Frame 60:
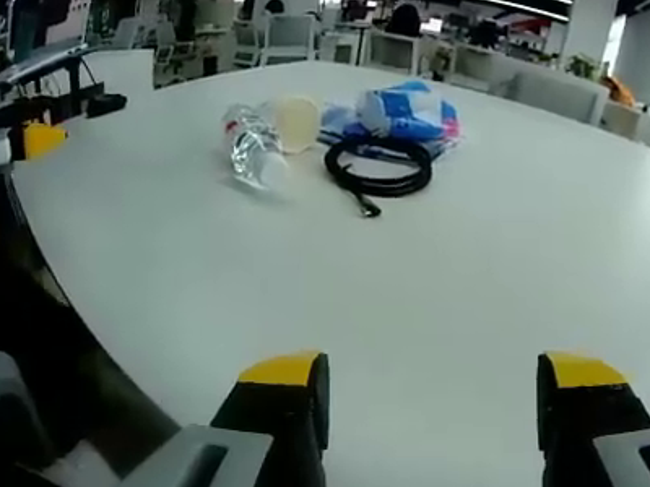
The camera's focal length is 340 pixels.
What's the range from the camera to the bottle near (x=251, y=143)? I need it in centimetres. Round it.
35cm

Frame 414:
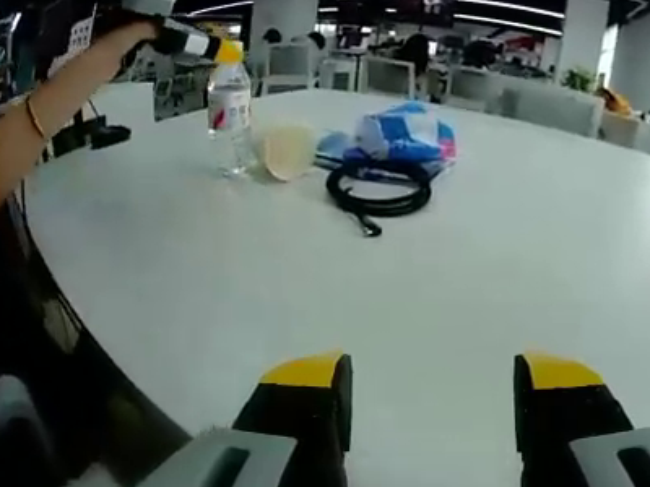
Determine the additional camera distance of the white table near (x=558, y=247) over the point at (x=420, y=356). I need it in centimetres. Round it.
10cm

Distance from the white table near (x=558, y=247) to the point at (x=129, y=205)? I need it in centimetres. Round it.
52cm

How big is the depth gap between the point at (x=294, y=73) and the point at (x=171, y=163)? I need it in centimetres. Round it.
271cm

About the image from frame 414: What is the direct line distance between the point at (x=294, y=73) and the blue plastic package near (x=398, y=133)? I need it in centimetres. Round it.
320cm

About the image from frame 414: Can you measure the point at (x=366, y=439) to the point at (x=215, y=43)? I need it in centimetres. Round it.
40cm

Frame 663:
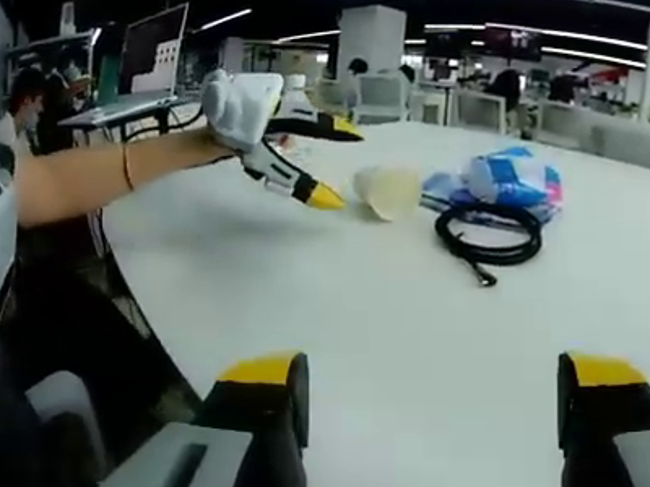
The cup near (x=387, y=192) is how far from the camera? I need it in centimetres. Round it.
43cm

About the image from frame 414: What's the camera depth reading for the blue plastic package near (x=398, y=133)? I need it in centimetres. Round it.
48cm

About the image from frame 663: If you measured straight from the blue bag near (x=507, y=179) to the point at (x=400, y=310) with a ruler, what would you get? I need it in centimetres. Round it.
28cm

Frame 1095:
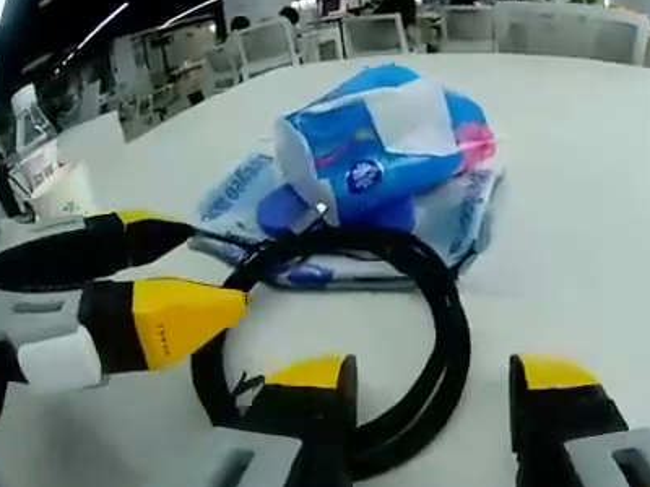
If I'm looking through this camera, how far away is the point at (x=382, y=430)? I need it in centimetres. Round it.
11cm

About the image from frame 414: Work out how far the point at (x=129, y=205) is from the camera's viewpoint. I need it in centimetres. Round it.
40cm

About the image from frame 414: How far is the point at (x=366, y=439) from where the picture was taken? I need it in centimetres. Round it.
16cm

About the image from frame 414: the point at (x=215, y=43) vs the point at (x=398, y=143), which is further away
The point at (x=398, y=143)

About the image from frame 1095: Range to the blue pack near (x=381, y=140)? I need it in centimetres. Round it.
21cm

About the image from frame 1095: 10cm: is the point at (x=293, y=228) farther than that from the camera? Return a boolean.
True

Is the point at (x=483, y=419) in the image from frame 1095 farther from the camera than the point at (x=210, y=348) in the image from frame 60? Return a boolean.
False

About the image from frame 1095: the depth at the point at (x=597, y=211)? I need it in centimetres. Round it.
18cm

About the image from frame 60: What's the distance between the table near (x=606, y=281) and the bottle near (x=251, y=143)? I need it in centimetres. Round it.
39cm

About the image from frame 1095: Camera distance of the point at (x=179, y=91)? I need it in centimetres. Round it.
422cm

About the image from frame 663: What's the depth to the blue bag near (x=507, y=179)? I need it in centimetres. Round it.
43cm

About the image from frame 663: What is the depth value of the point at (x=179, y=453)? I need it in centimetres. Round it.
6cm

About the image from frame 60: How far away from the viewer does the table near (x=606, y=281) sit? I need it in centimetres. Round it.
24cm

